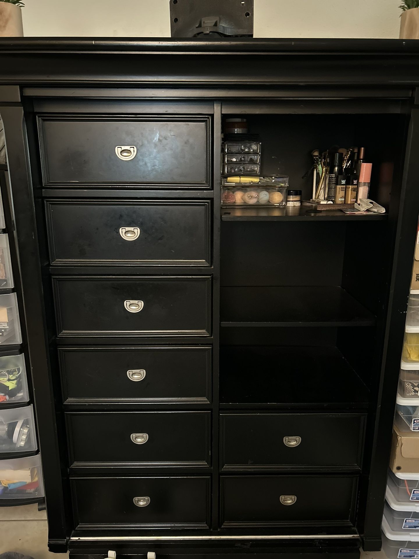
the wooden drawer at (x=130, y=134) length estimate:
42 centimeters
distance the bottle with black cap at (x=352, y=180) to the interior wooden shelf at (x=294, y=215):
23 centimeters
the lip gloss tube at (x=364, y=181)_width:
3 centimeters
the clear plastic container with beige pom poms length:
19 centimeters
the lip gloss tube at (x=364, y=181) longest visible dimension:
11 centimeters
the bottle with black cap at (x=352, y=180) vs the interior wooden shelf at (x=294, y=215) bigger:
The interior wooden shelf
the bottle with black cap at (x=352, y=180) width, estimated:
3 centimeters
